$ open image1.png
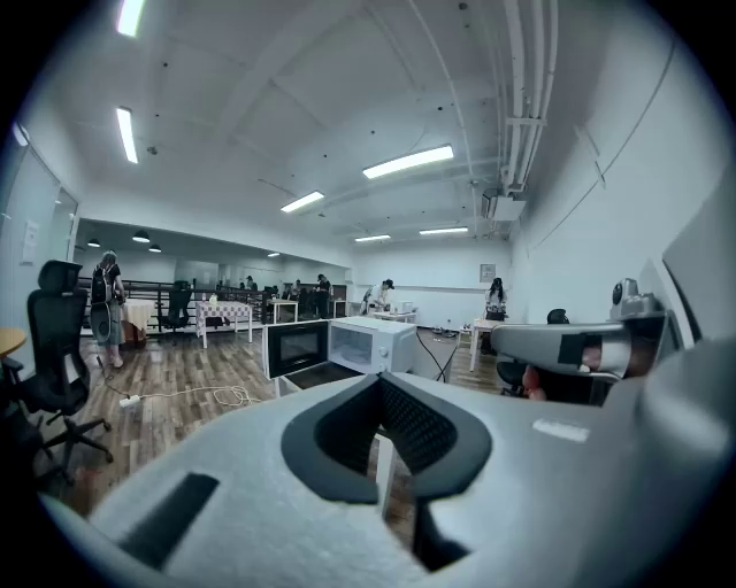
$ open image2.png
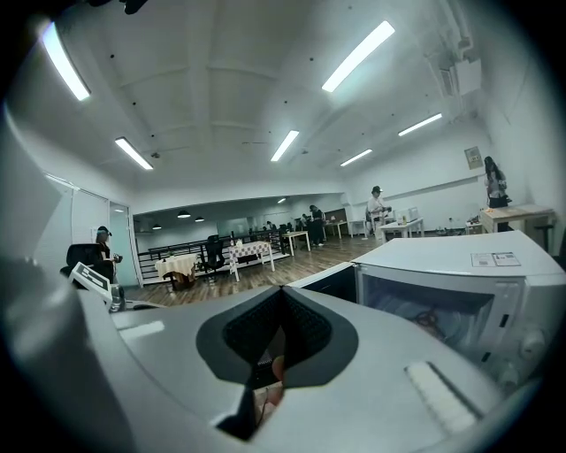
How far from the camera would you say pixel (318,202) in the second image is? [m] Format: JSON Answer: {"answer_m": 5.97}
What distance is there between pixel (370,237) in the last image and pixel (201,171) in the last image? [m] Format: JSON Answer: {"answer_m": 6.58}
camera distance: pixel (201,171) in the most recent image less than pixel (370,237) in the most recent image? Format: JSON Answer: {"answer": true}
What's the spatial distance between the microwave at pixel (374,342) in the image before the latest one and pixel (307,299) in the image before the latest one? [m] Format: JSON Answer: {"answer_m": 5.08}
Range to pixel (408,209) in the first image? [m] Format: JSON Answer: {"answer_m": 4.30}
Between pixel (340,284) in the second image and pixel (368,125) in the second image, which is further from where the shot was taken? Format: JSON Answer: {"answer": "pixel (368,125) in the second image"}
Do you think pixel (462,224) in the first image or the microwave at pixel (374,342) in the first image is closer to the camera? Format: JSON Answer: {"answer": "microwave at pixel (374,342) in the first image"}
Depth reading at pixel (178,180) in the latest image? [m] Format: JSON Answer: {"answer_m": 3.31}
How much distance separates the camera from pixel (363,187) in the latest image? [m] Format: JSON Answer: {"answer_m": 4.88}
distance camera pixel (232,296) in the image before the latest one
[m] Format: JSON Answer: {"answer_m": 4.63}
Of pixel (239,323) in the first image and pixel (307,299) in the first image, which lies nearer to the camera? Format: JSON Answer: {"answer": "pixel (239,323) in the first image"}
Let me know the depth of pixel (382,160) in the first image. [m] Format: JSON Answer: {"answer_m": 2.77}
